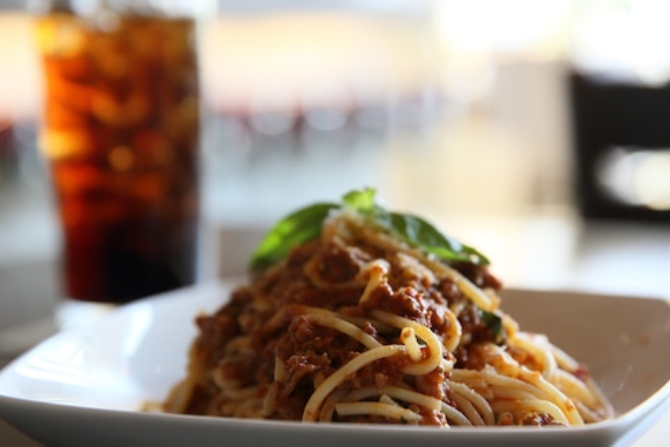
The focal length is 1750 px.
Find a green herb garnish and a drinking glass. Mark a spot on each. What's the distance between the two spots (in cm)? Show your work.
Green herb garnish: pixel (370, 211), depth ≈ 60.2 cm
Drinking glass: pixel (120, 140), depth ≈ 76.3 cm
Difference across the image ≈ 11.4 cm
Depth difference = 76.3 - 60.2 = 16.1 cm
Straight-line distance = √(difference across the image² + depth difference²) = √(11.4² + 16.1²) = 19.7 cm
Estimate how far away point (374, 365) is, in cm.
53.1
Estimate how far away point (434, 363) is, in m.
0.530
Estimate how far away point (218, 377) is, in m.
0.592
